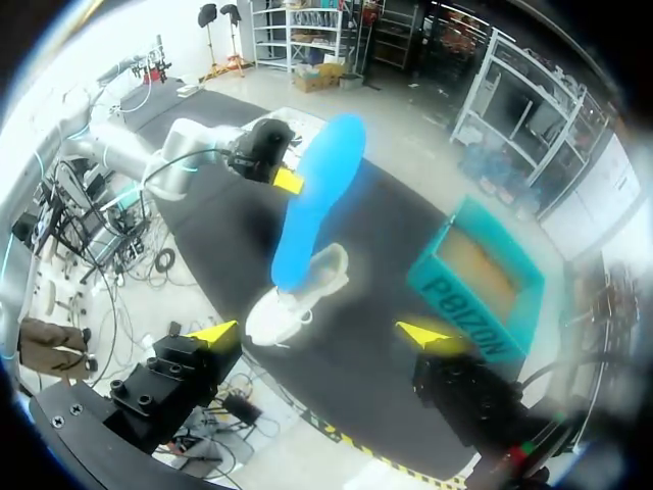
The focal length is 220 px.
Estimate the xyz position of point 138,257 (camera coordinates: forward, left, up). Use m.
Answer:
(1.320, 1.510, -0.084)

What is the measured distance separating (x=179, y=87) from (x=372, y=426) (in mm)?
2656

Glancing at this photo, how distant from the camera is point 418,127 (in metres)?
2.322

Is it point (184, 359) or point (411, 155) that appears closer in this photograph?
point (184, 359)

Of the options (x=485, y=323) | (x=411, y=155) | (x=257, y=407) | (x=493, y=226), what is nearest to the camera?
(x=485, y=323)

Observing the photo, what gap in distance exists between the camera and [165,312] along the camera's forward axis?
115.3 centimetres

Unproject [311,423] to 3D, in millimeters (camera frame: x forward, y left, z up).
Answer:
(904, 45, -974)

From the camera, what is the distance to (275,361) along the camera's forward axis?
17.25 inches

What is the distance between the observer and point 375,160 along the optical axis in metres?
1.928

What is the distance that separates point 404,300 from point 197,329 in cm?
110.2

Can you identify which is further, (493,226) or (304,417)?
(304,417)

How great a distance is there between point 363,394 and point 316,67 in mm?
3545

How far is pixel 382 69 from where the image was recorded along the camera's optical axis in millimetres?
3535

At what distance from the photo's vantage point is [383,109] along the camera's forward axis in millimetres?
2475

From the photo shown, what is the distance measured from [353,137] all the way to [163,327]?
1554mm

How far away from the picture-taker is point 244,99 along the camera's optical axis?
2.571 metres

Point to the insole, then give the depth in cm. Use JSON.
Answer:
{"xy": [311, 203], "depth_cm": 26.6}

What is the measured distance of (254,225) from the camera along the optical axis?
602mm
